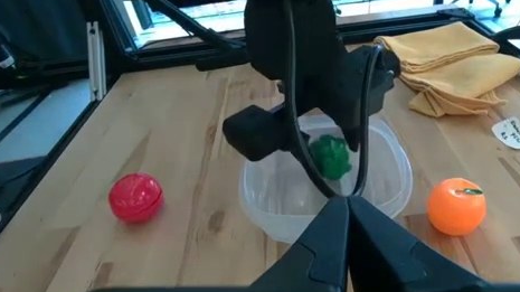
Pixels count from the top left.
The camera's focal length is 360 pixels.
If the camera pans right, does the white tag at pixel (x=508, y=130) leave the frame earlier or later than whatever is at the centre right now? later
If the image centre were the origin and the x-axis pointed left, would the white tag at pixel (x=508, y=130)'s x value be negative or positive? negative
